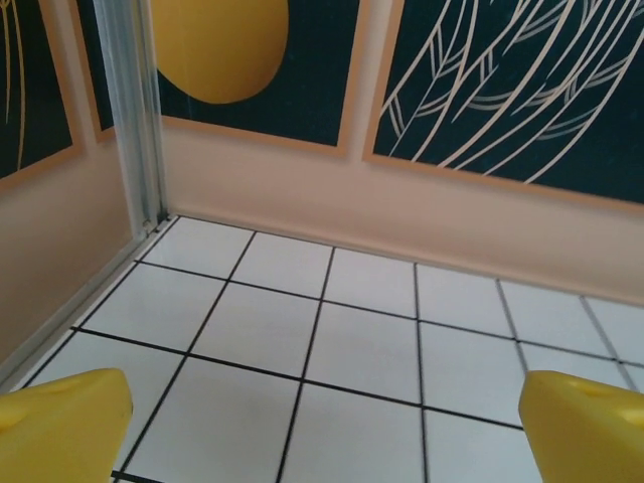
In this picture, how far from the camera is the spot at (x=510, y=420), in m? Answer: Approx. 0.322 m.
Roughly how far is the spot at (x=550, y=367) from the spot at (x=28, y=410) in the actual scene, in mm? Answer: Approx. 416 mm.
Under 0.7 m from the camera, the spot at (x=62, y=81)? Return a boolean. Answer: True
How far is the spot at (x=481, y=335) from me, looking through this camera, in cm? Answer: Approx. 39.7 cm.
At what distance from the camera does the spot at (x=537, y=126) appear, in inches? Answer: Approx. 16.3 in.
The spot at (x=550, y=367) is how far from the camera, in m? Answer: Approx. 0.373 m.
